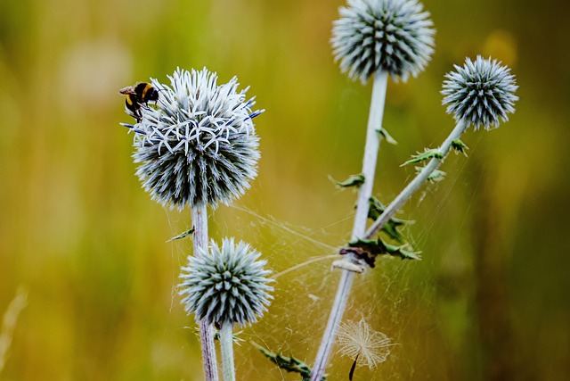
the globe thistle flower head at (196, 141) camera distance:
29.0 cm.
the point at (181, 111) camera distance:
29.1 cm.
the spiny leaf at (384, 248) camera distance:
26.4 cm.
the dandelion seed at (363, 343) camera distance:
31.6 cm.
